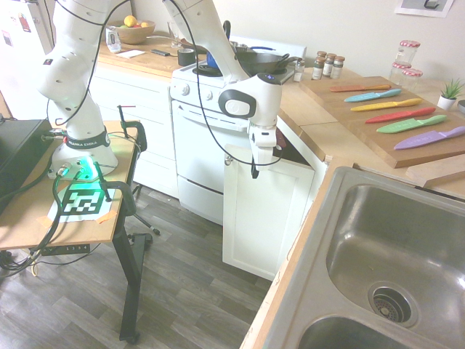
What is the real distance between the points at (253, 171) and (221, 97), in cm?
28.3
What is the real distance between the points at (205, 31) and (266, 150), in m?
0.348
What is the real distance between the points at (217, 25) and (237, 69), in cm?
17.1
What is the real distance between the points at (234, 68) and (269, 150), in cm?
26.7
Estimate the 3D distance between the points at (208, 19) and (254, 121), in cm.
28.8
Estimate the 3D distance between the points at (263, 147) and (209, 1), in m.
0.390
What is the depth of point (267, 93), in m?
0.770
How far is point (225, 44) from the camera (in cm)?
80.5
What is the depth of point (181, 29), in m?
0.697
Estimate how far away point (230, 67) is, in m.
0.853
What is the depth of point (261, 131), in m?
0.831
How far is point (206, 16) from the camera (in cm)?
67.2
